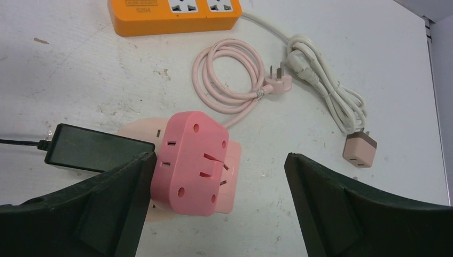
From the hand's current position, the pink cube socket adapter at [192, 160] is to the left.
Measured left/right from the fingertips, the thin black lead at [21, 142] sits 0.179 m to the left.
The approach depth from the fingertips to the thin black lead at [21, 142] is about 0.041 m.
